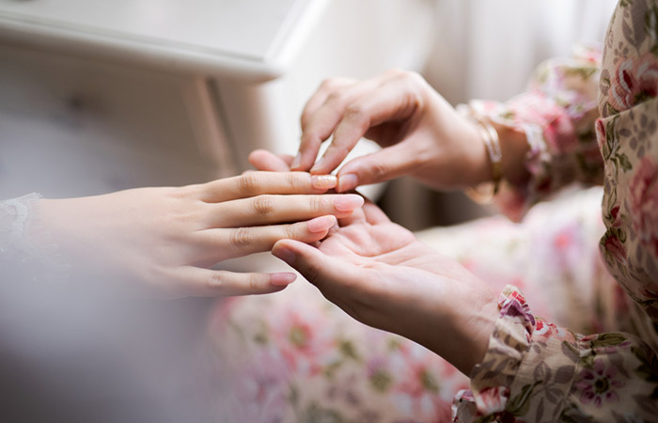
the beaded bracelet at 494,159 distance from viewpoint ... 45.6 centimeters
